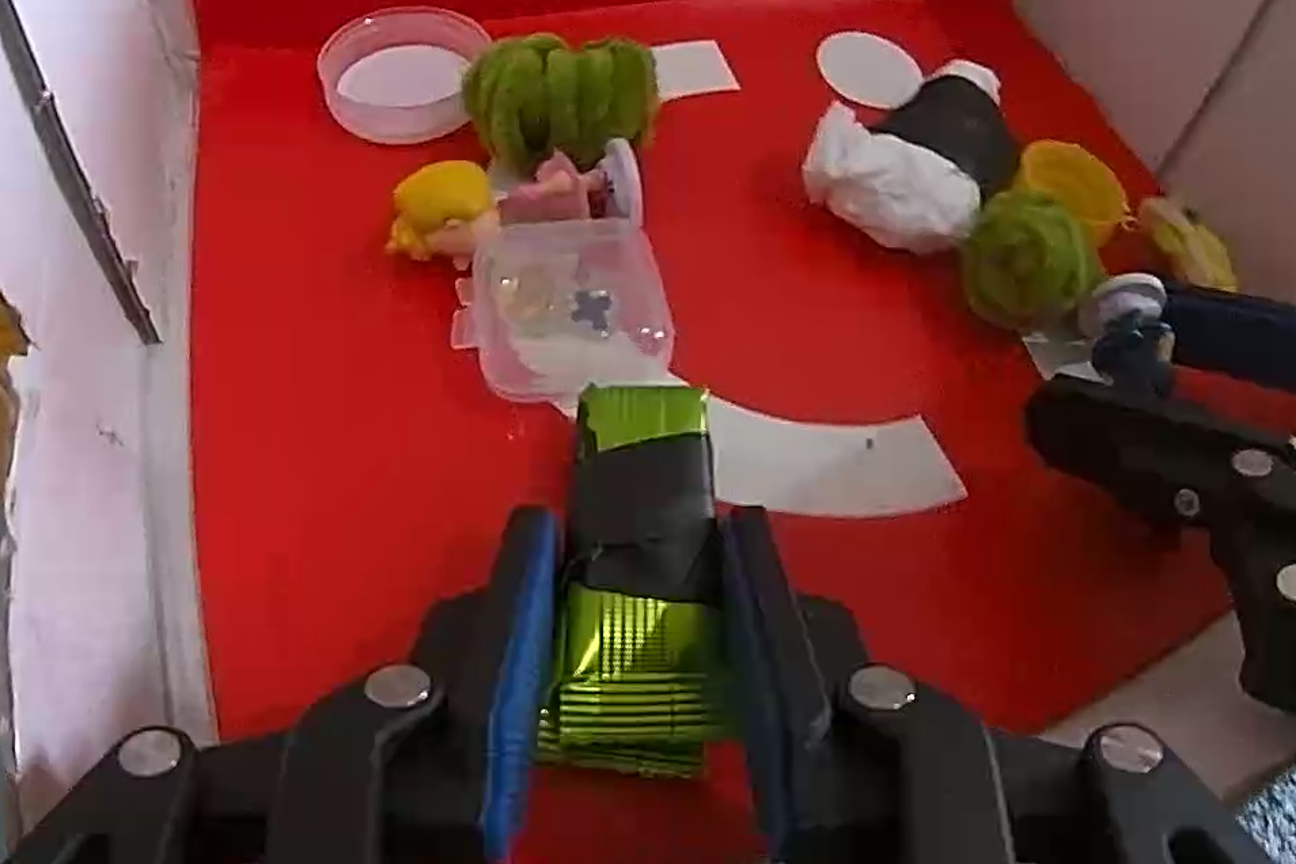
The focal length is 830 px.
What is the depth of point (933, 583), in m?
0.135
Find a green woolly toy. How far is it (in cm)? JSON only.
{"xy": [534, 98], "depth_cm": 16.4}
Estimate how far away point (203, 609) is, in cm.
11.6
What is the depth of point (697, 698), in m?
0.105
